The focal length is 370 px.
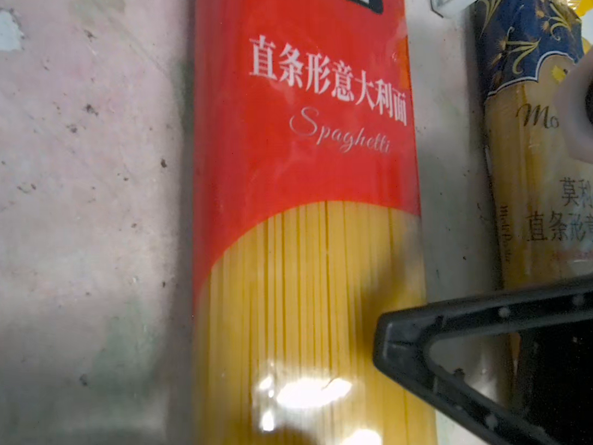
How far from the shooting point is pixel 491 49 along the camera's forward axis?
0.237m

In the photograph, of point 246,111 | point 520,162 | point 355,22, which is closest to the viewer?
point 246,111

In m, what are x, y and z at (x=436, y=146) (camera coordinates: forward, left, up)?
(0.207, -0.073, 0.036)

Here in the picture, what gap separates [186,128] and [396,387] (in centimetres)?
10.1

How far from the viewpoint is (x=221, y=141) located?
0.343 ft

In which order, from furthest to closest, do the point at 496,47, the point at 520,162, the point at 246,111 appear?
the point at 496,47, the point at 520,162, the point at 246,111

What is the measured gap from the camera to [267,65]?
0.369ft

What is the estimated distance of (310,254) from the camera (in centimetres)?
10.3

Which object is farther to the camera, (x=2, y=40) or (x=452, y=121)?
(x=452, y=121)

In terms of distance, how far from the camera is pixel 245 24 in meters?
0.113

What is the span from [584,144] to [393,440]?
4.04 inches

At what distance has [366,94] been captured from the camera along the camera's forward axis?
0.423 ft

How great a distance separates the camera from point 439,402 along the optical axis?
9.6cm

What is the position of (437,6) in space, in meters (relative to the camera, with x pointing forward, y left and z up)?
(0.229, -0.077, 0.111)

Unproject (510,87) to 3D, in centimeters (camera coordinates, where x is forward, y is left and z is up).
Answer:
(22.3, -11.7, 6.7)

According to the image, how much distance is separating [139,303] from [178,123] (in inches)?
2.18

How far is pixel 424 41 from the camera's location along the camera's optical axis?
220 mm

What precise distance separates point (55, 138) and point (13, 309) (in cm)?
4.3

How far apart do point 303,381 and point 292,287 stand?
0.076 feet

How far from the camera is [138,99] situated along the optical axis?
0.114 metres

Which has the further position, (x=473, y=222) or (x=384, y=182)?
(x=473, y=222)

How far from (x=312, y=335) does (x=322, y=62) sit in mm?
78
